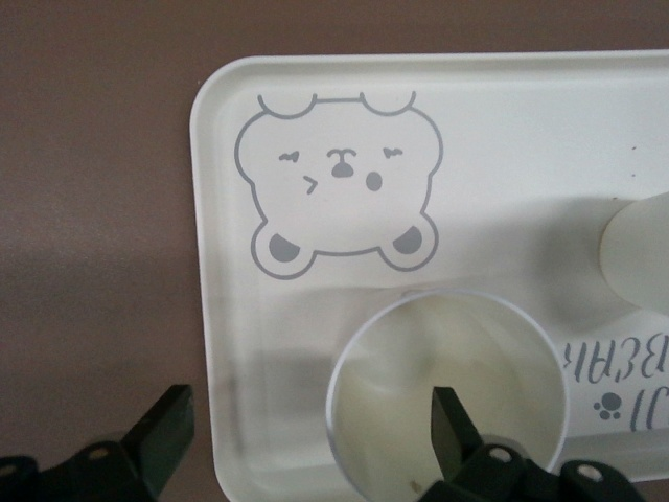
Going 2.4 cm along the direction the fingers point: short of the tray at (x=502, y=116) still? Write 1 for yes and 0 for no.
1
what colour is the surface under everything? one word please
brown
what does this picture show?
a robot gripper is over a white tray with an upside-down cartoon bear on it and a couple of pale, round-edged items that look like cups.
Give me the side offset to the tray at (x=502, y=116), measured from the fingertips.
Roughly 9.5 cm to the right.
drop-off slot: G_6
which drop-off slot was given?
the drop-off slot is G_6.
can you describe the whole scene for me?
a white tray with rounded corners sits on a plain brown surface, with a grey cartoon bear printed upside down on it. a white cup-like container stands open near the bottom, and another white object is partly in view at the right. the black fingers of a gripper poke in from the bottom edge.
